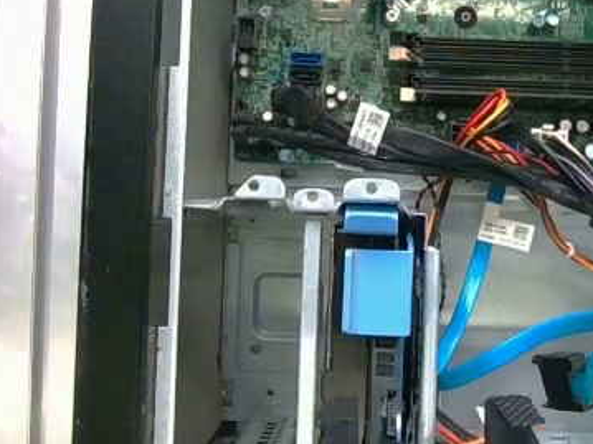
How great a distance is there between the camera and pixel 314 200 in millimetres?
206

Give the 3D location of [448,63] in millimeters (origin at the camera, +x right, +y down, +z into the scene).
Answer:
(78, -81, 324)

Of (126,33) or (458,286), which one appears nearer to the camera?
(126,33)

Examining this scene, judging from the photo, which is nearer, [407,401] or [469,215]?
[407,401]

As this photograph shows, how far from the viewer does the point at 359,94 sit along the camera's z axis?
340mm

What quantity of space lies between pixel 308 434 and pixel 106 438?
5.8 centimetres

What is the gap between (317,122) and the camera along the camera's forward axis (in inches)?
11.10

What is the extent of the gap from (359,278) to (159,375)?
65 mm

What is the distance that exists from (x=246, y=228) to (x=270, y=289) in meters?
0.04

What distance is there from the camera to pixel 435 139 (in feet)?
0.86

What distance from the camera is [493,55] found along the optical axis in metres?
0.32

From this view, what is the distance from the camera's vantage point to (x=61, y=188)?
0.39 metres

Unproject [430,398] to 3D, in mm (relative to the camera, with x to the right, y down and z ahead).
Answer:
(43, 57, 212)

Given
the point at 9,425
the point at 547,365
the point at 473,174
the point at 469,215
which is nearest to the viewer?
the point at 547,365

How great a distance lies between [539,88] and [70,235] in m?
0.27

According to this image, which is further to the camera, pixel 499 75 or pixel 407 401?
pixel 499 75

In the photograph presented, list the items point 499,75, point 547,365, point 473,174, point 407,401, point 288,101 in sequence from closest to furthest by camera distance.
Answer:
point 547,365 < point 407,401 < point 473,174 < point 288,101 < point 499,75

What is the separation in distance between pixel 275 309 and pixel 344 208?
167mm

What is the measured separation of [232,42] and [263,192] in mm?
167

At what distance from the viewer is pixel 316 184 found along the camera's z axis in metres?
0.36

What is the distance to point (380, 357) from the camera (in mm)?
209

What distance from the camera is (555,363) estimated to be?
6.58 inches

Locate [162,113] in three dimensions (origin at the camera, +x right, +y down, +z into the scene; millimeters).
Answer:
(-39, -32, 197)
